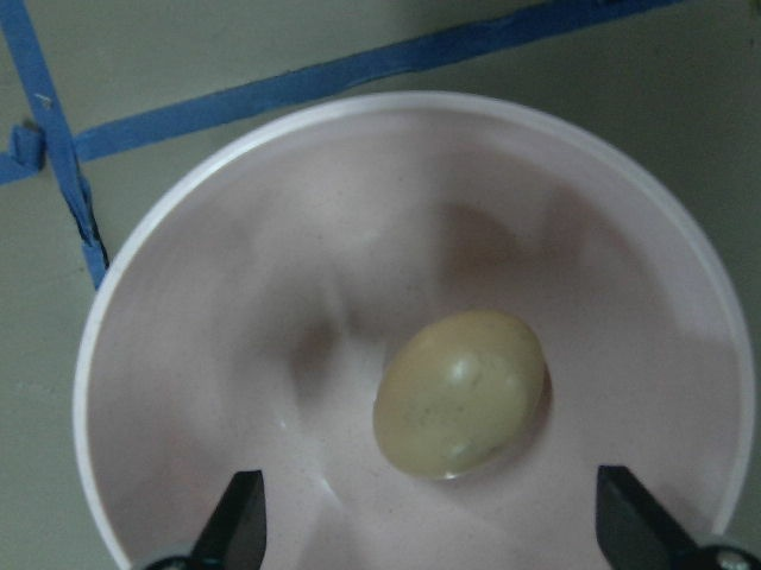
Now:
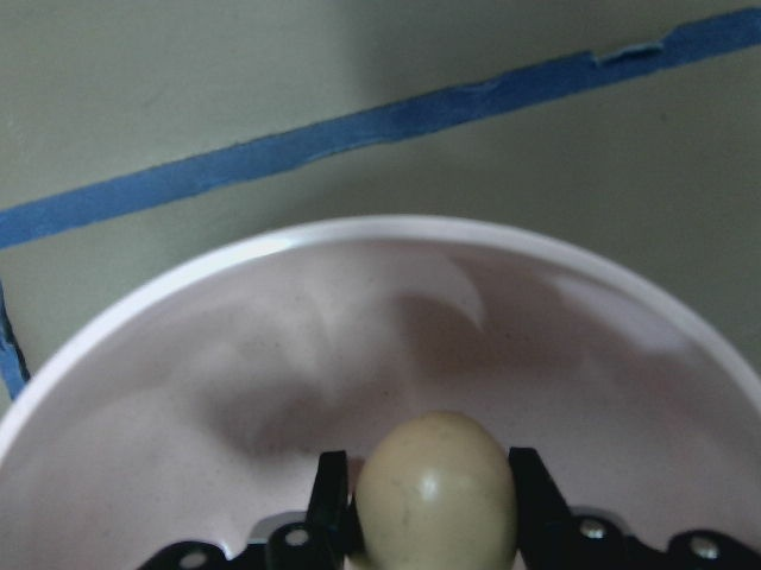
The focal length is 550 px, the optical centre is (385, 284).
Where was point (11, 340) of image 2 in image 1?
[97, 237]
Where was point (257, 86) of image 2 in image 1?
[306, 21]
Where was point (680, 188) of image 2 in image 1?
[670, 113]
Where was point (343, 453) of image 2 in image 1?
moved
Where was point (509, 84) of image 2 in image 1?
[521, 21]
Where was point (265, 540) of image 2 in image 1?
on the gripper
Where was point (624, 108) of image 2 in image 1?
[622, 42]
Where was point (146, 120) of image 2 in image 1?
[213, 50]
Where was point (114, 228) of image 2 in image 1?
[185, 143]
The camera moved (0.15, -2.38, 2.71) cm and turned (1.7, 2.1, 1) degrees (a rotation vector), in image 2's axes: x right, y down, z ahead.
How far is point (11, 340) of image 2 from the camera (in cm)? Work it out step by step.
Match in image 1: (97, 237)
Lens distortion: small
With the camera's turn undone = (97, 237) rotated by (-1.7, -2.1, -1) degrees = (71, 258)
Shift in y = 258 − 340 = -82 px
Pixels from centre = 258 − 284 = -26 px
Depth = (focal length × move down − pixels from centre × move ahead) ÷ shift = (550 × (-2.38) − (-26) × 2.71) ÷ (-82) = (-1309 − (-70.46)) ÷ (-82) = -1238.54 ÷ (-82) = 15.1 cm
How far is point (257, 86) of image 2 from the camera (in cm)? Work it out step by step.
Match in image 1: (306, 21)
Lens distortion: small
With the camera's turn undone = (306, 21) rotated by (-1.7, -2.1, -1) degrees = (282, 41)
Shift in y = 41 − 86 = -45 px
Pixels from centre = 41 − 284 = -243 px
Depth = (focal length × move down − pixels from centre × move ahead) ÷ shift = (550 × (-2.38) − (-243) × 2.71) ÷ (-45) = (-1309 − (-658.53)) ÷ (-45) = -650.47 ÷ (-45) = 14.5 cm
